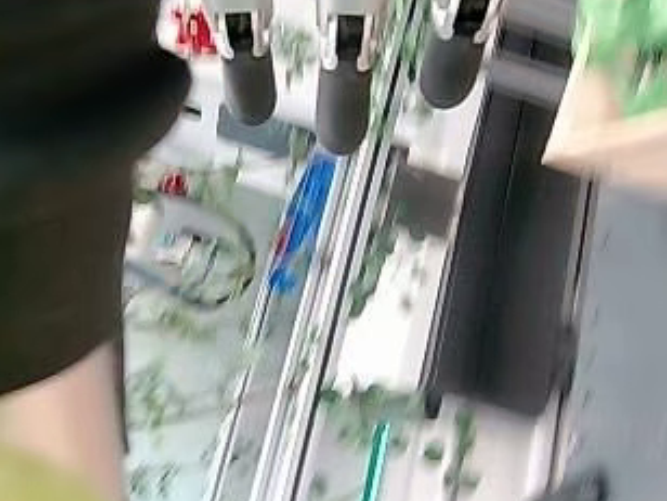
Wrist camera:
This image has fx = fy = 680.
- Quick check: how far is the point at column 332, row 94 from the point at column 122, row 139 (centimetres)?
- 10.7 cm
- Quick one: the point at column 122, row 139 or the point at column 594, row 400, which is farther out from the camera?
- the point at column 594, row 400
- the camera and the point at column 600, row 428 less than 30 cm apart? Yes or no?
- no
- Next: the point at column 356, row 113 or the point at column 92, row 74, which is closer to the camera?
- the point at column 92, row 74
